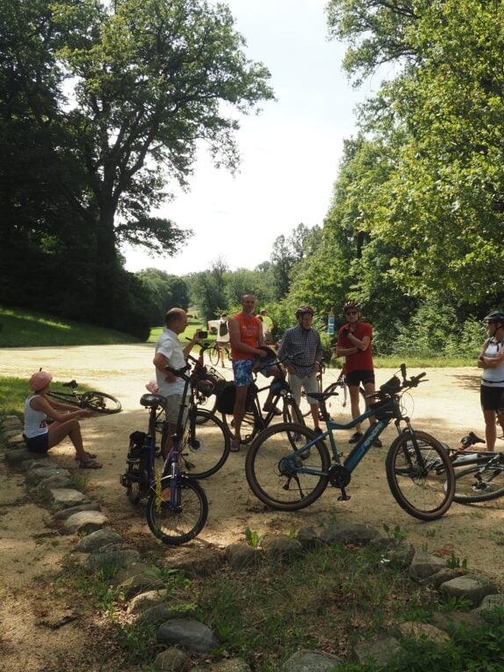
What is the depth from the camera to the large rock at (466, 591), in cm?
360.9
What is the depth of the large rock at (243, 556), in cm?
410.2
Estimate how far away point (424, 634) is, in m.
3.141
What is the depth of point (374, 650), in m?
2.961
